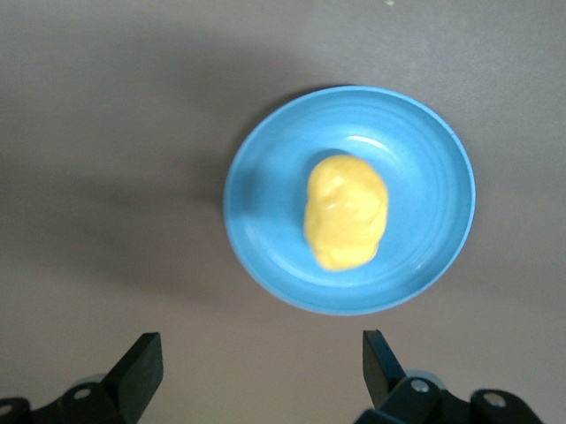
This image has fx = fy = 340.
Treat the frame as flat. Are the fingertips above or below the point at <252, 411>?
above
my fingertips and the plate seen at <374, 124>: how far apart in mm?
183 millimetres
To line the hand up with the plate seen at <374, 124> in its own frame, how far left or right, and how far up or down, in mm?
81 millimetres right and 117 millimetres up
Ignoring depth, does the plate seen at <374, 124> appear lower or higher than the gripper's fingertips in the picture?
higher
